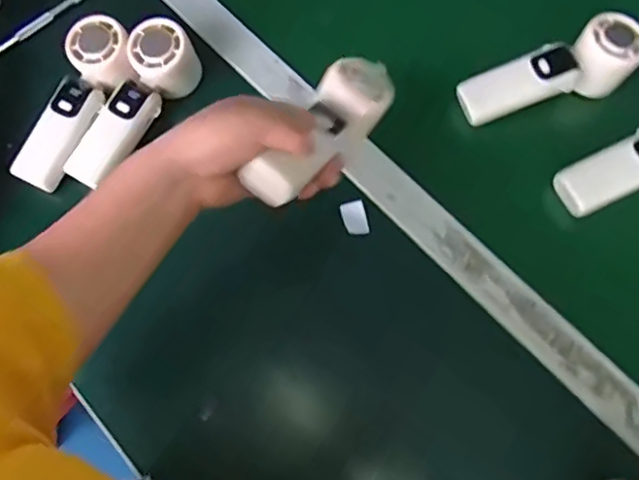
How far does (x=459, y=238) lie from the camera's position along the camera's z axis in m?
0.508

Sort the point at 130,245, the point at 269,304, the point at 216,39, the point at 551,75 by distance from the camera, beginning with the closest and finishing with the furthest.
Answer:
the point at 130,245 < the point at 551,75 < the point at 216,39 < the point at 269,304

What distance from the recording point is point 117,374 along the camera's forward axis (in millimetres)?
632

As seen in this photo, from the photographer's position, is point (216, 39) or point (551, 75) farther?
point (216, 39)

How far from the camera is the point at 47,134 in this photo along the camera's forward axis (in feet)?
1.712

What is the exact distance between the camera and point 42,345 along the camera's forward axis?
0.317 m

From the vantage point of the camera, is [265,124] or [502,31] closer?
[265,124]

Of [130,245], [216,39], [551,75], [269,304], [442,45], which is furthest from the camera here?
[442,45]

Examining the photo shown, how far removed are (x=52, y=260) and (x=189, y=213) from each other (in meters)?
0.089

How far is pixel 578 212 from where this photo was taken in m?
0.499

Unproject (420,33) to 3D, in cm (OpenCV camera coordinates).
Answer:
(13.6, -28.0, 76.9)

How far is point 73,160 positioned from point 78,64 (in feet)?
0.291

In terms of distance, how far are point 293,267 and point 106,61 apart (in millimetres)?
315

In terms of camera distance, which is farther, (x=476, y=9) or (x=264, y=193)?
(x=476, y=9)

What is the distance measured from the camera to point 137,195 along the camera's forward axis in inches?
14.21

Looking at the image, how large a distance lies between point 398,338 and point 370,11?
433 millimetres

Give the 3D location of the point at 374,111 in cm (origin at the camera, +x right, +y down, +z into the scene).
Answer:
(4.5, -10.6, 46.7)

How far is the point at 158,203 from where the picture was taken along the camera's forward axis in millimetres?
365

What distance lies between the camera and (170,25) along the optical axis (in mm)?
514

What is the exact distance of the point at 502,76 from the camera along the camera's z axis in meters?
0.525

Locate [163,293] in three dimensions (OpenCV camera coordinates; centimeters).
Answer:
(-18.2, 6.3, 66.2)

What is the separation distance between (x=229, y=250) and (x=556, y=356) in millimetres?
383

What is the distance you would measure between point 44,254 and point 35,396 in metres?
0.089
